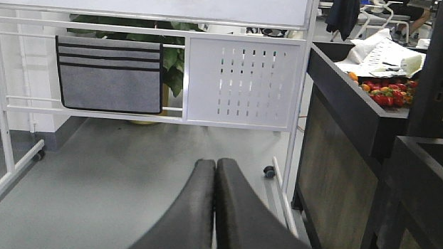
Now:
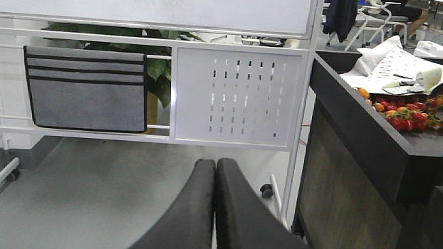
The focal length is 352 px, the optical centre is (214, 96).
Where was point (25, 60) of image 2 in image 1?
[57, 48]
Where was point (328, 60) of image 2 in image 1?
[324, 50]
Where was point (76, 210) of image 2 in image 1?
[97, 185]
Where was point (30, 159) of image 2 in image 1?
[54, 141]
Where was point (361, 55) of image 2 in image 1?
[354, 45]
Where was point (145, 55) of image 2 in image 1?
[161, 45]
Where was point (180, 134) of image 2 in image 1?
[191, 116]
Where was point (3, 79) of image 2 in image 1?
[31, 67]
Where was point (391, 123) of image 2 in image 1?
[374, 99]
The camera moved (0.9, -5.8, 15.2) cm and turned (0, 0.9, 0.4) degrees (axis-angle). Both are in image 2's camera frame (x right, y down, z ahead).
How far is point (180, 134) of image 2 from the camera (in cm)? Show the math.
Same point in image 1: (191, 116)
Lens distortion: small
Corrected for the turn = (191, 116) rotated by (0, -0.9, -0.4) degrees = (186, 116)
Shift in y = 116 - 134 = -18 px
Pixels from centre = 116 - 96 = 20 px
Depth = (focal length × move down - pixels from centre × move ahead) / shift = (352 × (-5.8) - 20 × 15.2) / (-18) = (-2041.6 - 304) / (-18) = -2345.6 / (-18) = 130.3 cm
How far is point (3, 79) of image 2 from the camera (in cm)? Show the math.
Same point in image 1: (31, 67)
Lens distortion: small
Corrected for the turn = (31, 67) rotated by (0, -0.9, -0.4) degrees = (24, 68)
Shift in x = 24 - 3 = 21 px
Pixels from centre = 24 - 214 = -190 px
Depth = (focal length × move right - pixels from centre × move ahead) / shift = (352 × 0.9 - (-190) × 15.2) / 21 = (316.8 - (-2888)) / 21 = 3204.8 / 21 = 152.6 cm
